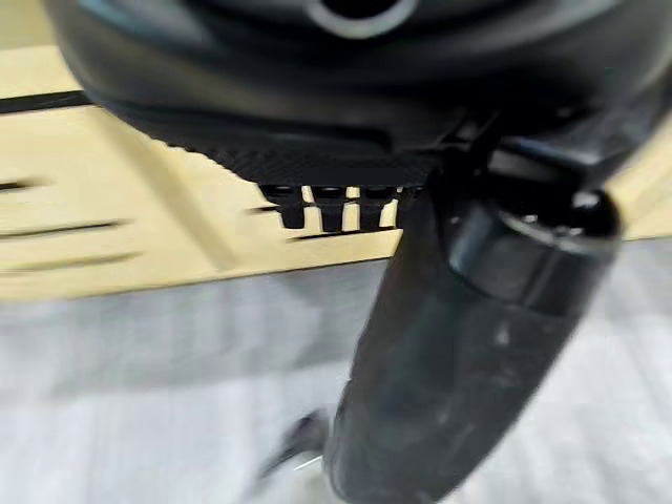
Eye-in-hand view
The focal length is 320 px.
Which is farther from the spot the photo was taken from, the spot at pixel <265, 390> or the spot at pixel <441, 45>?
Options: the spot at pixel <441, 45> | the spot at pixel <265, 390>
-> the spot at pixel <265, 390>
Which is farther from the spot the photo was taken from, the spot at pixel <344, 401> or the spot at pixel <230, 308>?
Options: the spot at pixel <230, 308> | the spot at pixel <344, 401>
-> the spot at pixel <230, 308>
Work out how far the spot at pixel <121, 305> is from the camera's viewpoint.
Options: 5 inches | 12 inches | 26 inches | 3 inches
-> 26 inches
Find the distance between the spot at pixel <225, 375> and the camera.
Options: 102 inches | 49 inches | 24 inches
-> 24 inches
More than 45 inches between the camera and the spot at pixel <76, 378>?
Options: No | Yes
-> No
Any idea how far the spot at pixel <344, 401> is from the spot at pixel <265, 390>?
Options: 23 inches | 74 inches | 41 inches
-> 23 inches
How far is the spot at pixel <441, 45> from the spot at pixel <225, 375>?
Options: 26 inches | 18 inches | 12 inches | 8 inches
-> 26 inches
